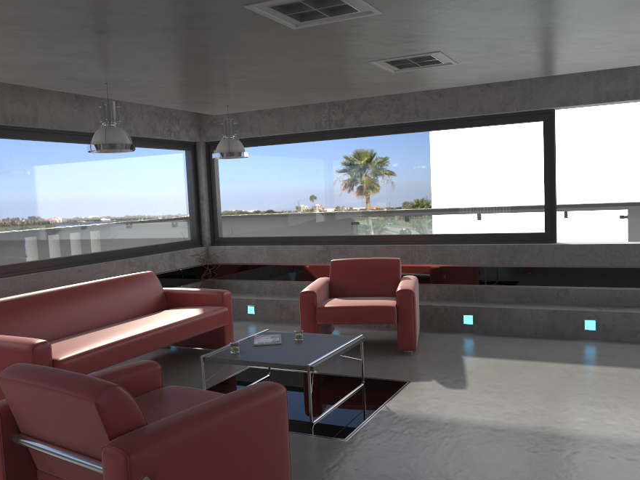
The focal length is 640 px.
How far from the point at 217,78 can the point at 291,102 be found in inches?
66.8

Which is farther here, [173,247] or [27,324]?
[173,247]

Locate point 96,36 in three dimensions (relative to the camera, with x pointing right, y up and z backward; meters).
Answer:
(-1.33, 1.22, -3.86)

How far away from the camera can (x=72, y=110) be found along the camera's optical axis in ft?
23.0

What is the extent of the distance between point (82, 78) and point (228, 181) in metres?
4.19

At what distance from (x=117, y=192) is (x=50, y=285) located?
1.58 metres

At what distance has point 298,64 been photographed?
197 inches

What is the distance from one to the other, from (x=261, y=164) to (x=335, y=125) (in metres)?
1.31

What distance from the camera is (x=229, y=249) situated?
907cm

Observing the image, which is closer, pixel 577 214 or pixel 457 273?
pixel 457 273

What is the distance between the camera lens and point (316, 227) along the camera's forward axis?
8662 mm

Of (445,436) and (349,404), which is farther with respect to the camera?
(349,404)

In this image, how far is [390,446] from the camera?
13.5ft

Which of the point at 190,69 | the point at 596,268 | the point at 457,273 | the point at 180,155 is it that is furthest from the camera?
the point at 180,155

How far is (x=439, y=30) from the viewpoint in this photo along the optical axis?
13.6 ft

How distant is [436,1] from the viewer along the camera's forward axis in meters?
3.48

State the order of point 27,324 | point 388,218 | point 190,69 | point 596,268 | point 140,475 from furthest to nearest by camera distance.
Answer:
point 388,218
point 596,268
point 27,324
point 190,69
point 140,475

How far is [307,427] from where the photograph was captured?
179 inches

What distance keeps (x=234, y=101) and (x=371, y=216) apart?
251cm

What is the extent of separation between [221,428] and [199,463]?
19 centimetres

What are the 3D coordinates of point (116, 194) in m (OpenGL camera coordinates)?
(-2.48, 0.56, -7.82)

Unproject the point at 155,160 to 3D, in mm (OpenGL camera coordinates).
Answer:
(-2171, 1052, -8468)

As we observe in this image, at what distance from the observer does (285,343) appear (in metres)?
5.31
